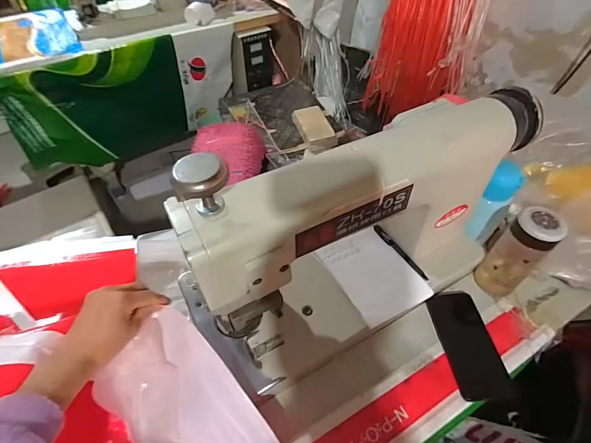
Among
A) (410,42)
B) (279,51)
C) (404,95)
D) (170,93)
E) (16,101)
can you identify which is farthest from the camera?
(279,51)

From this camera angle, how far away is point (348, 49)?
1.29 metres

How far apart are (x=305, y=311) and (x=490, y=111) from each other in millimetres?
392

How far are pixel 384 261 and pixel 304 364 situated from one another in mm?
213

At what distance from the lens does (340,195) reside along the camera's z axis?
0.36 m

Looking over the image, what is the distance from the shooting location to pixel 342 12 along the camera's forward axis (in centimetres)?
124.6

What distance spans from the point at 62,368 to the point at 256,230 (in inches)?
9.88

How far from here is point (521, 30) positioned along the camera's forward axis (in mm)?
802

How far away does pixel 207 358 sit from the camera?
436mm

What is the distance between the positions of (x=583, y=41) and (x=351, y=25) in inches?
30.56

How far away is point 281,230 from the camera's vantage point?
0.34 meters

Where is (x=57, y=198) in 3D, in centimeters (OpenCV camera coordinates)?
(-97.5, -9.3, 137.1)

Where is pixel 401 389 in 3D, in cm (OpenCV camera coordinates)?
(15.6, 24.7, 49.3)

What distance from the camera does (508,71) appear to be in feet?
2.81

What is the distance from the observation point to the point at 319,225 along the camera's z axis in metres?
0.38

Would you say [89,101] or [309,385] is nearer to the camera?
[309,385]

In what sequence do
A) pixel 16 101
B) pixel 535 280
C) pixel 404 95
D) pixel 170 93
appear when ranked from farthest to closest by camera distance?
pixel 170 93
pixel 16 101
pixel 404 95
pixel 535 280

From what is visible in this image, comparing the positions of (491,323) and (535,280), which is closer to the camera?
(491,323)

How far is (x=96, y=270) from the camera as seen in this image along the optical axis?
57.5 cm

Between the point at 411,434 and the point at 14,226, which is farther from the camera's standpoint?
the point at 14,226

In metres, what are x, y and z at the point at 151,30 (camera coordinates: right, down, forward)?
(-0.562, -0.746, 1.311)

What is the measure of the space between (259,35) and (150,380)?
1449 mm

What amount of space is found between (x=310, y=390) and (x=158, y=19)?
4.909 ft
